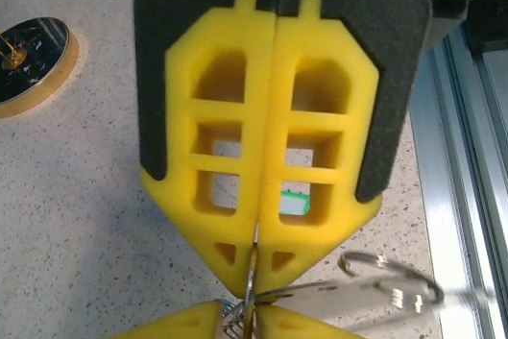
How much does the wrist need to advance for the fingertips to be even with the rail @ (x=494, y=196) in centimeters? Return JSON.
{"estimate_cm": 16.3}

Quick one: lateral offset from the jaws to the rail @ (x=494, y=196) in centimeters? Return JSON. Use signs: + is left.
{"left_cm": -17.8}

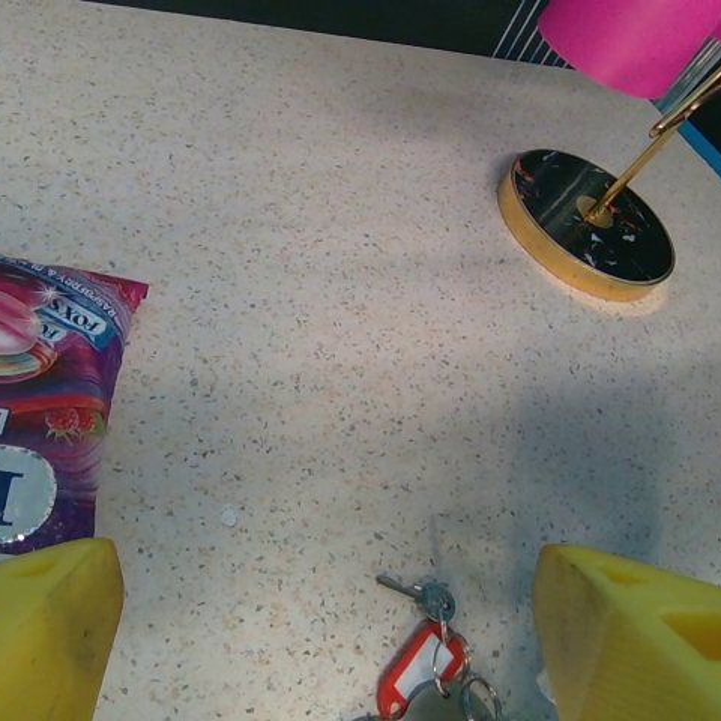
How much does the wrist need to advance for the fingertips to be even with the red-tagged key @ (x=424, y=661) in centimeters? Return JSON.
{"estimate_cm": 9.9}

Quick one: lateral offset from the jaws to the red-tagged key @ (x=424, y=661) in centimeters? Return JSON. Positive means left.
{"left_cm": -4.3}

